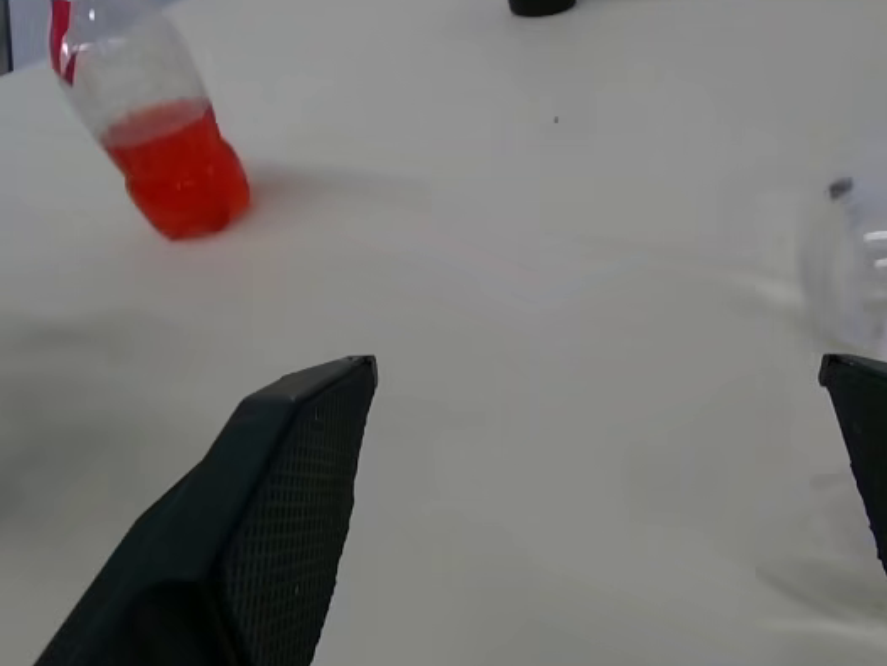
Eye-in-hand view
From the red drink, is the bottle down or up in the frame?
Up
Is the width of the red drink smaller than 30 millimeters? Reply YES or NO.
NO
